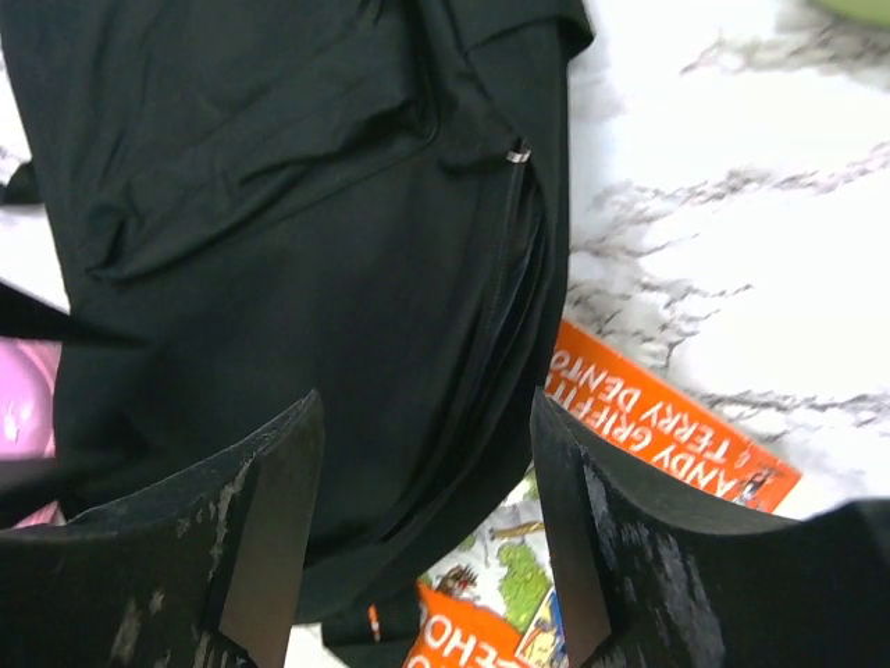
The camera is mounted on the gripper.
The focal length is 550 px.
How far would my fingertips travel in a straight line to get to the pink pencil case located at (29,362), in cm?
roughly 33.7cm
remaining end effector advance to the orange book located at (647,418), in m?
roughly 0.037m
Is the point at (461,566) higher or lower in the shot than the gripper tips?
lower
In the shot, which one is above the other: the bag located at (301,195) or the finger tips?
the bag located at (301,195)
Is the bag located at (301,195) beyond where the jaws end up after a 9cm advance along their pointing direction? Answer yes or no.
yes
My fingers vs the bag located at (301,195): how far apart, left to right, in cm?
left: 6.7cm
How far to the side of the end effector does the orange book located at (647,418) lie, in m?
right: 0.088m
